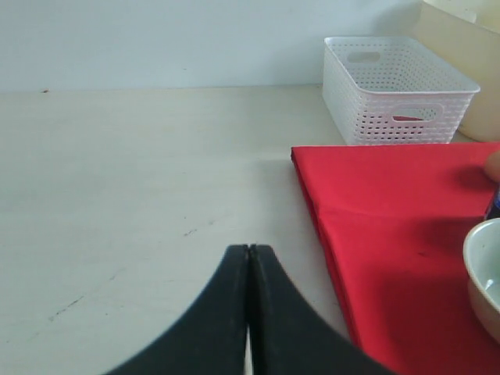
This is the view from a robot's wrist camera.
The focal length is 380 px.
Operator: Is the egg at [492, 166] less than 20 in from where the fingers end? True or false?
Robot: true
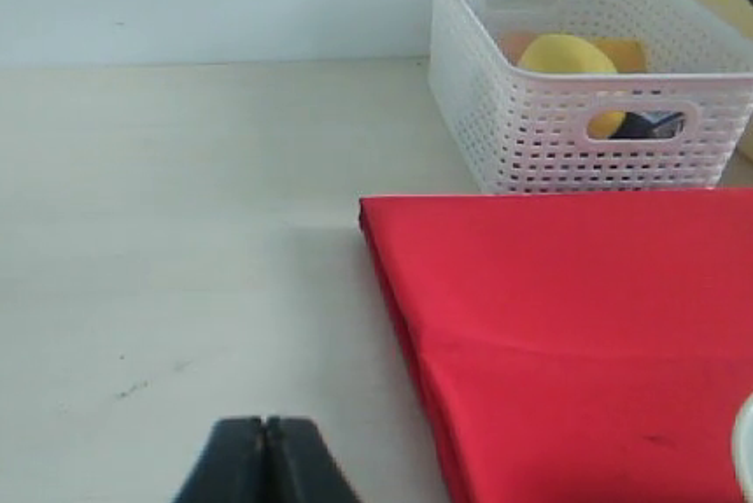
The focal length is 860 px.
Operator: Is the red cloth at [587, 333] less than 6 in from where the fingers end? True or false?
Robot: false
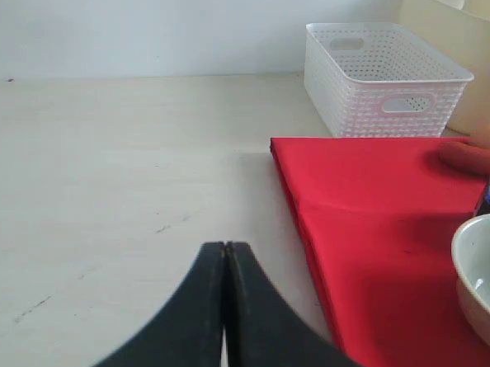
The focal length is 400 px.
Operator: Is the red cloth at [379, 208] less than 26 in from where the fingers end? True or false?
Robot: true
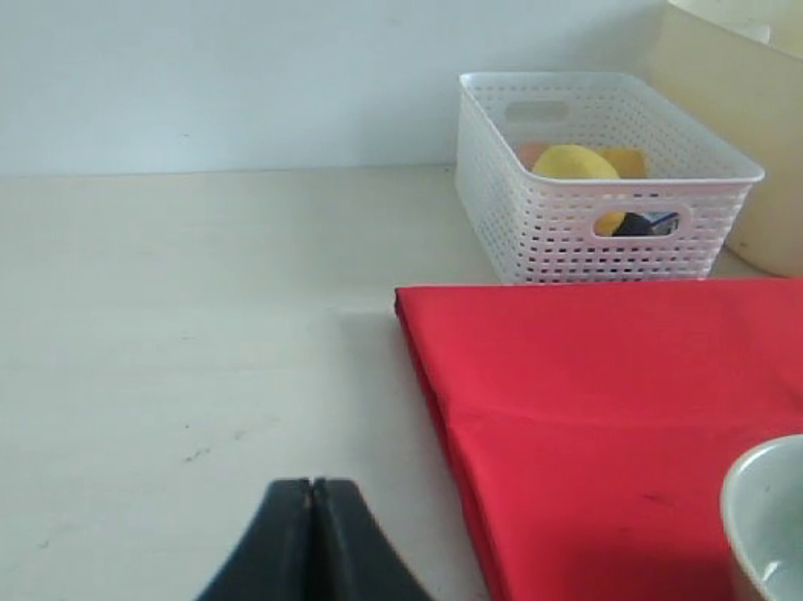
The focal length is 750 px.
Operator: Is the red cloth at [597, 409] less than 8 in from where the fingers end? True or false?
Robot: false
